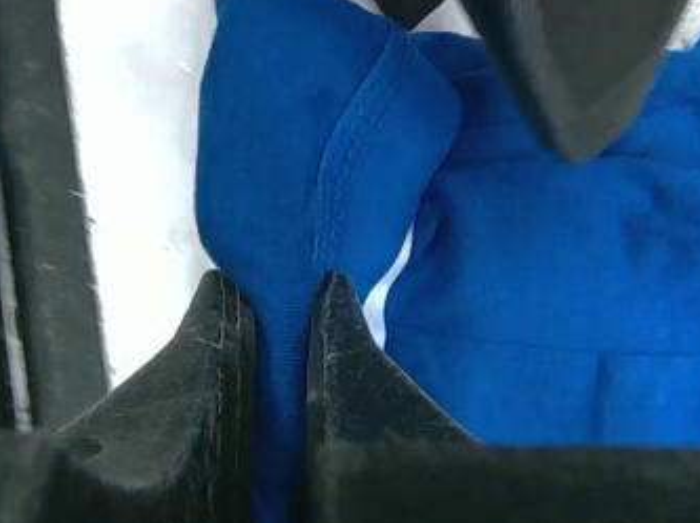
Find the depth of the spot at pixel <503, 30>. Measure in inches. 3.6
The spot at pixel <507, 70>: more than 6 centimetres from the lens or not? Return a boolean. true
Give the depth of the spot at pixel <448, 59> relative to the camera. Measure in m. 0.171
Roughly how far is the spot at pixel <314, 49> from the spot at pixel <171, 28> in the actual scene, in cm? 5.9
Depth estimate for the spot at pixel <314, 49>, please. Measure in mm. 134
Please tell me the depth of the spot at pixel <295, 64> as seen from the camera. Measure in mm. 133
